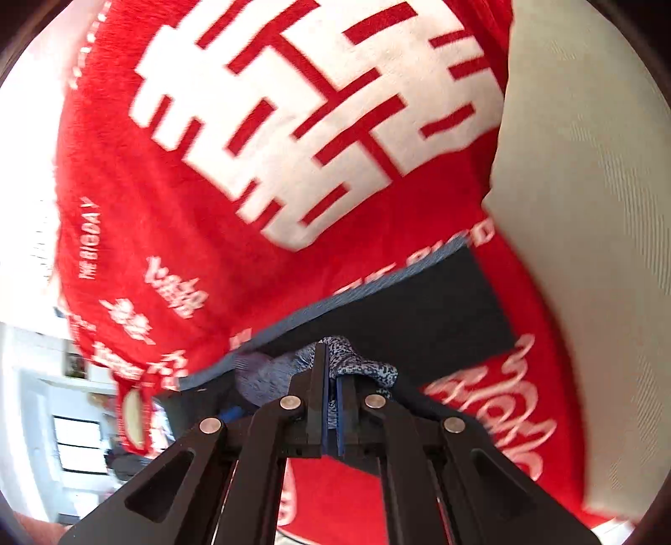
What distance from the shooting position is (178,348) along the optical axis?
0.57m

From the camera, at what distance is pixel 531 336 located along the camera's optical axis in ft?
0.59

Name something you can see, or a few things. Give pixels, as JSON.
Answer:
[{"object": "cream cushion", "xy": [587, 252]}]

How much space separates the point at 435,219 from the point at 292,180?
0.568ft

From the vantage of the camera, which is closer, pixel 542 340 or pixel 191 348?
pixel 542 340

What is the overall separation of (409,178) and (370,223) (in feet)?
0.25

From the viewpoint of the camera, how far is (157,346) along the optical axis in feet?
1.88

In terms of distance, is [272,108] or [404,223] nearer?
[272,108]

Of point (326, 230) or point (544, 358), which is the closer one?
point (544, 358)

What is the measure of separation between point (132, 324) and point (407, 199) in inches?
25.60

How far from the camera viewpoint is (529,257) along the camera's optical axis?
0.21 m

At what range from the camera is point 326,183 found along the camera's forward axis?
28.6 centimetres

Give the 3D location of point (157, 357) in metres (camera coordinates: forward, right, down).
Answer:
(0.628, -0.521, 0.217)

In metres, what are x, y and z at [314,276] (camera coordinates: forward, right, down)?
(0.371, -0.023, -0.012)

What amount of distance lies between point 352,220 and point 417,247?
0.09 m

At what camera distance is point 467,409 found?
7.72 inches

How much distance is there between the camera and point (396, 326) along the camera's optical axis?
276mm

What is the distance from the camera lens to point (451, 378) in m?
0.22
